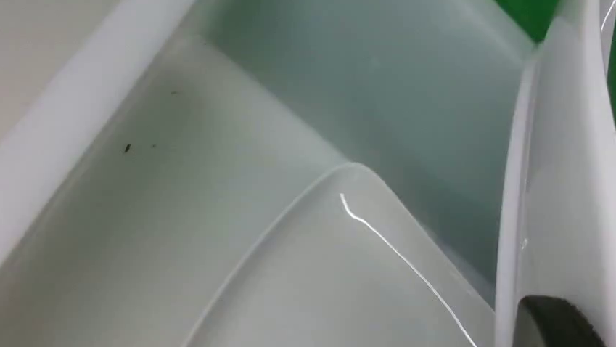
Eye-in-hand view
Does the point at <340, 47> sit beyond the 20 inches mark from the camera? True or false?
false

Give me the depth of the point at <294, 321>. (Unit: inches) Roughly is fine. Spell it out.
fourteen inches

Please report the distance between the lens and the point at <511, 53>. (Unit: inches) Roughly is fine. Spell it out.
fourteen inches

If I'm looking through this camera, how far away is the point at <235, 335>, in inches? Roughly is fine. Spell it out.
thirteen inches

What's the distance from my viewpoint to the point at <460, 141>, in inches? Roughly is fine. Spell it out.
sixteen inches

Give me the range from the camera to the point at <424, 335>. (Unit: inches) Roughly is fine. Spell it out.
sixteen inches

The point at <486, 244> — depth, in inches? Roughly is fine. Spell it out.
eighteen inches

